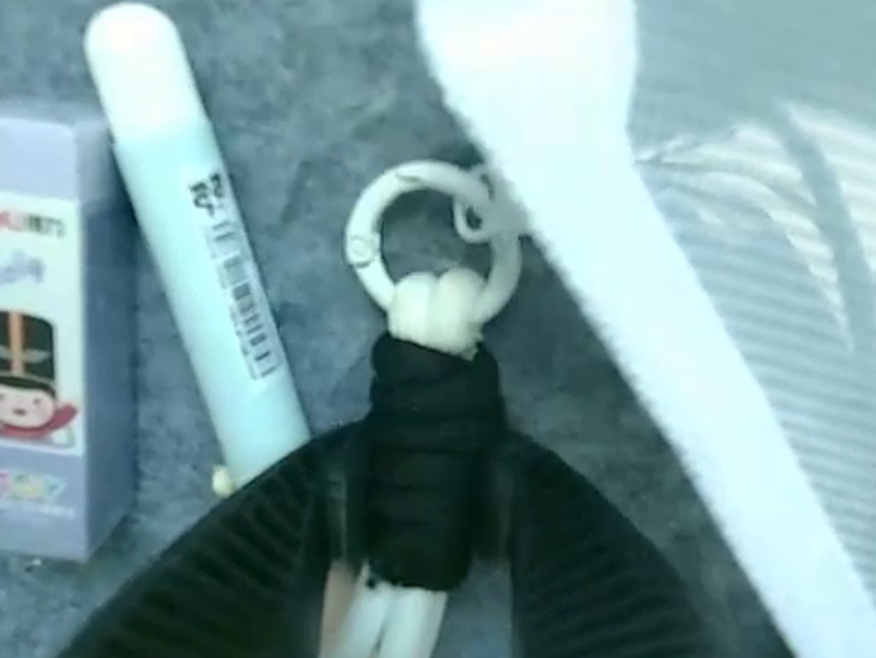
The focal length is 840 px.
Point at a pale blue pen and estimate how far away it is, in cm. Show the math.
Pixel: (164, 144)
Endpoints: (151, 254), (243, 227)
Span in pixels = sqrt((243 - 151)**2 + (254 - 227)**2) = 96 px
Actual span ~ 1.2 cm
Distance = focal length * actual span / span in pixels = 840 * 1.2 / 96 = 10.5 cm
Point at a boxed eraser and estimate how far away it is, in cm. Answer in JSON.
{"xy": [41, 209], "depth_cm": 9.8}
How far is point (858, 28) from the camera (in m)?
0.100
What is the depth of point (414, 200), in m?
0.110
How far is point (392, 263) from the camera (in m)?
0.113
